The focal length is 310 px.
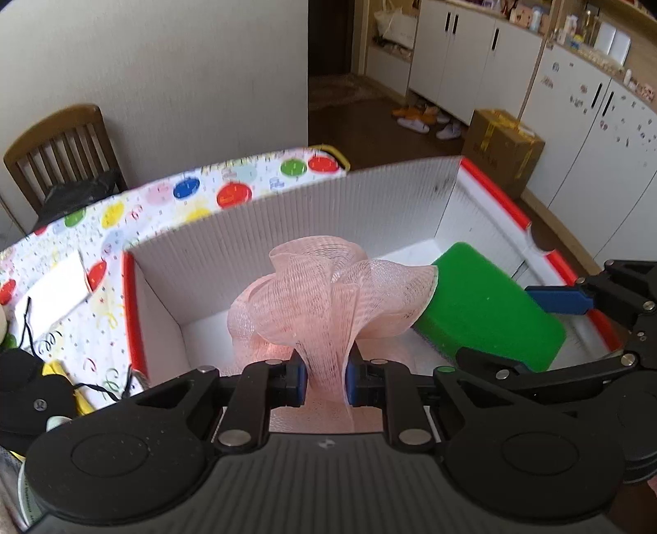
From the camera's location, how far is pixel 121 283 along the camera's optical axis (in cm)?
28.0

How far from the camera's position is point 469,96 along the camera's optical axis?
5.236ft

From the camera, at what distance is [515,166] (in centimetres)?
130.6

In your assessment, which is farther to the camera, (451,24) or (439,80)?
(439,80)

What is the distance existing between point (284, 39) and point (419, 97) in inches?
65.94

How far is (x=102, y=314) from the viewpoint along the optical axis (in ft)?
0.84

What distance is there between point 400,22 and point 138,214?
8.764 ft

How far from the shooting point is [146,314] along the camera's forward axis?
170 mm

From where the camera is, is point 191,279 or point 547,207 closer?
point 191,279

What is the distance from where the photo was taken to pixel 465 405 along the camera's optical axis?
69mm

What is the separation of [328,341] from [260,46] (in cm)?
108.5

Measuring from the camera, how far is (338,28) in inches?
83.73

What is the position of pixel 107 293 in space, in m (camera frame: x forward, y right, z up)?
(0.271, -0.235, -0.020)

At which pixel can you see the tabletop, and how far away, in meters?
(172, 205), 0.349 meters

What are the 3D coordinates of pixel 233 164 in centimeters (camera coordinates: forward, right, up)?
(39.5, -12.7, 15.1)

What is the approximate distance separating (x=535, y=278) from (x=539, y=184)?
169.3cm

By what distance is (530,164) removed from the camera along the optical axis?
4.412 ft

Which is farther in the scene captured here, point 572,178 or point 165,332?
point 572,178

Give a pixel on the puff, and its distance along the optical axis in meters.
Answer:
[328, 296], 0.125 meters

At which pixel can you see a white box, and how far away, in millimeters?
(287, 214), 215 millimeters
